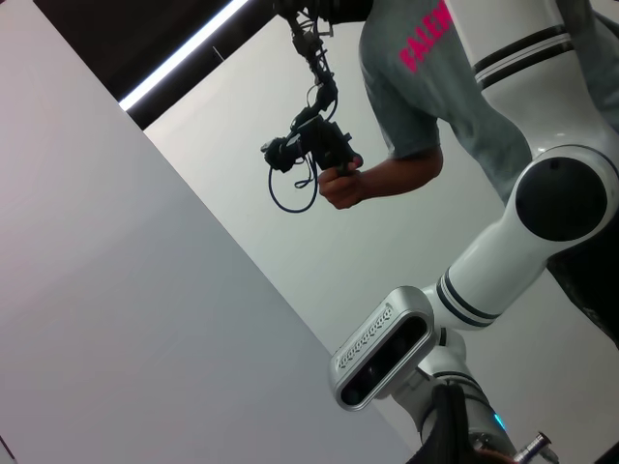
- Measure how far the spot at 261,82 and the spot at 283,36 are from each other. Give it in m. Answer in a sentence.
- The segment joining the spot at 261,82 and the spot at 283,36 has a length of 0.31 m.
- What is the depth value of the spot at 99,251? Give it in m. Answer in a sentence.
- Seen from the camera, the spot at 99,251 lies at a depth of 0.84 m.
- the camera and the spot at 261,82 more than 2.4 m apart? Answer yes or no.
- yes
